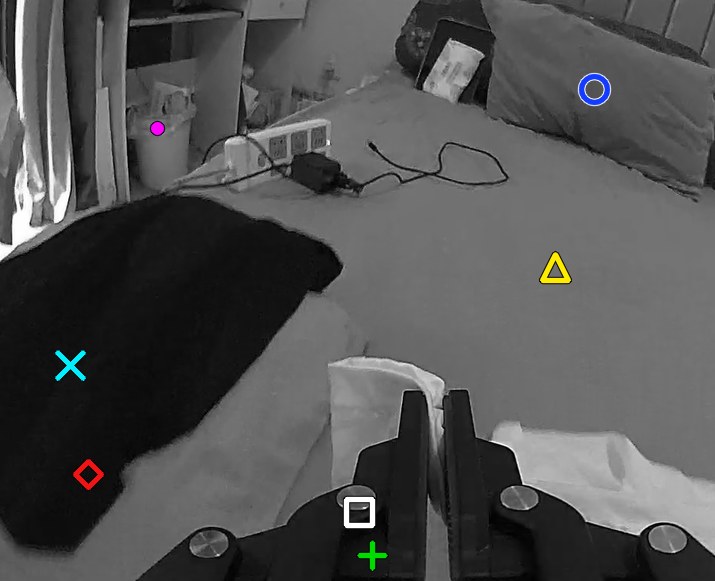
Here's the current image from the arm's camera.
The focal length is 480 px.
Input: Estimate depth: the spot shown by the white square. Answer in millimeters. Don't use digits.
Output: Seventy-four millimetres.
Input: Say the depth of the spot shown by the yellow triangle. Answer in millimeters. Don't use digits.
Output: Five hundred ninety-two millimetres.
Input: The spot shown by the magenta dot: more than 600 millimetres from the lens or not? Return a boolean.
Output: True
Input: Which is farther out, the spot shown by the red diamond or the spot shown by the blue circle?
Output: The spot shown by the blue circle.
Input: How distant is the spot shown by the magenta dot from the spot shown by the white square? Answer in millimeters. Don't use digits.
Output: One thousand five hundred ninety-three millimetres.
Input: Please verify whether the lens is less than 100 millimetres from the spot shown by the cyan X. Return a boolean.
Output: False
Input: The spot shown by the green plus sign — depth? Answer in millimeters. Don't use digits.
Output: Sixty-eight millimetres.
